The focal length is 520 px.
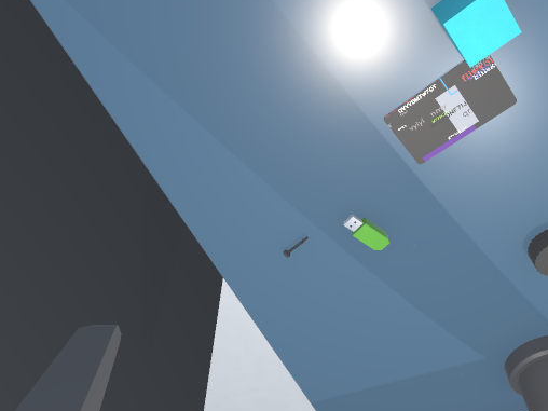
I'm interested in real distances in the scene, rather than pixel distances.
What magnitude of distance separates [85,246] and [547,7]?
24.04 inches

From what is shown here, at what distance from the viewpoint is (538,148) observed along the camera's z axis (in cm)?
40.9

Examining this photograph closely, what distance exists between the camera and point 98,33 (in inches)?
14.48

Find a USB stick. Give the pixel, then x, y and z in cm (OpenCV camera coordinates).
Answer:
(367, 232), at (8.1, 2.4, 44.8)

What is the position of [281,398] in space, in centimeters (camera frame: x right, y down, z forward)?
(2.8, 78.6, 208.4)

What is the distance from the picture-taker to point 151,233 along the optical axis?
0.904 metres

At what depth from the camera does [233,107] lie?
39.6cm

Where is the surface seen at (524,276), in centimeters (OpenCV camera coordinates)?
(24.1, 6.8, 48.8)

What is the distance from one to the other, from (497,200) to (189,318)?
629 mm

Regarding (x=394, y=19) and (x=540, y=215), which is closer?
(x=394, y=19)

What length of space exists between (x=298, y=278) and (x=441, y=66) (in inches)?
9.11

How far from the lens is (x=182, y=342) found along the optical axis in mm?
875

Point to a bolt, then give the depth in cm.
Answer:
(287, 252), 47.1 cm

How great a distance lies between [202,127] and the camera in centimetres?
40.7

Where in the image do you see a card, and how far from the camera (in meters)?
[451, 108], 0.391 meters

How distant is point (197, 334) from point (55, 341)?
352 mm

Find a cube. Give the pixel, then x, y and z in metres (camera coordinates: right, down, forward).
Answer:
(476,18), at (0.124, -0.115, 0.320)

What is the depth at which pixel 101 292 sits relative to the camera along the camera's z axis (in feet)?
2.363

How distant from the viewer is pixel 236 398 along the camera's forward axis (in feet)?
6.852
